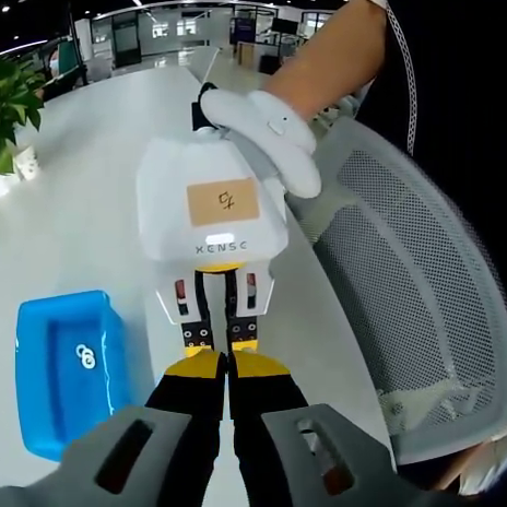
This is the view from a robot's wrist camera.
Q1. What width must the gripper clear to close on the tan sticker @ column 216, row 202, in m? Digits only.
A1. 0.015

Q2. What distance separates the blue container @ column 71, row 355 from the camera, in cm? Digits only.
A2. 19.4

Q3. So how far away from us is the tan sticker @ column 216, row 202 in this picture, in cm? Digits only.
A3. 8.3

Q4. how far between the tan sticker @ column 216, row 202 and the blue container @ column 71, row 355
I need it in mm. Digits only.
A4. 243

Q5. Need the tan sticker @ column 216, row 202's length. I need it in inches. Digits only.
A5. 1.0

